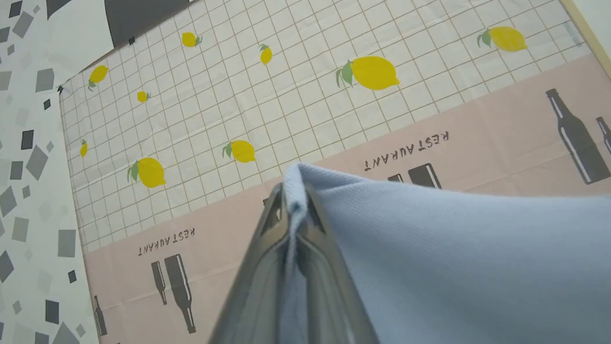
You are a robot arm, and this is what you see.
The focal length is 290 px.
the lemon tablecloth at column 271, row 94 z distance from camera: 68 cm
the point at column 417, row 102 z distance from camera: 60 cm
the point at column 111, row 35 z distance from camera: 80 cm
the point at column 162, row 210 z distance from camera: 69 cm
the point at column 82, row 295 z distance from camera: 69 cm
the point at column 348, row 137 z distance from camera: 63 cm
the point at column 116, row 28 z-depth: 80 cm
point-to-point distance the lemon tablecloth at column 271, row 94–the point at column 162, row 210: 40 cm
